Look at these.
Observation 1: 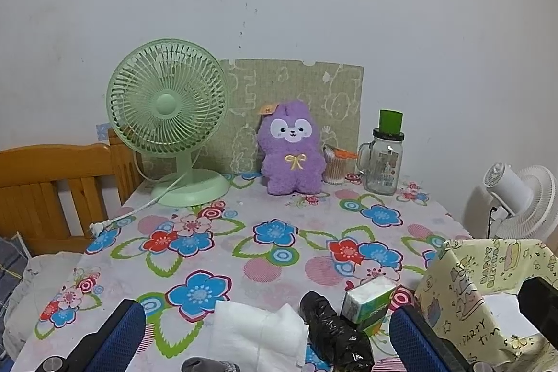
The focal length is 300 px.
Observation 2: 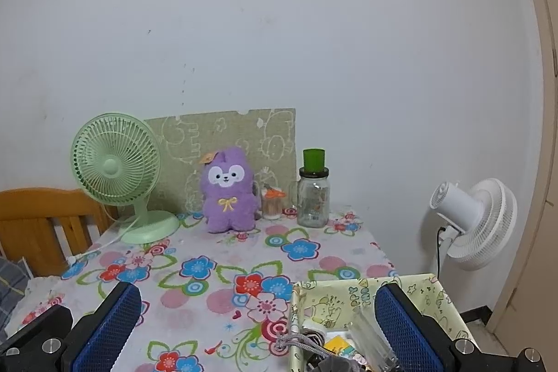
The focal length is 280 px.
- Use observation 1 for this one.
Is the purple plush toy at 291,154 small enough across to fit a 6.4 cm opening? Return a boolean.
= false
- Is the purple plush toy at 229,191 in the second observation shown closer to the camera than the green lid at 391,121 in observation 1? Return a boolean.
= false
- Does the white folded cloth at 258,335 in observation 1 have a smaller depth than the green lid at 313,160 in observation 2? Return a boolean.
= true
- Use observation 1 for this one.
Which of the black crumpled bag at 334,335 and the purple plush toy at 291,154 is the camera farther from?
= purple plush toy
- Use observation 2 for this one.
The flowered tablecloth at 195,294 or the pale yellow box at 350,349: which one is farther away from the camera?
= flowered tablecloth
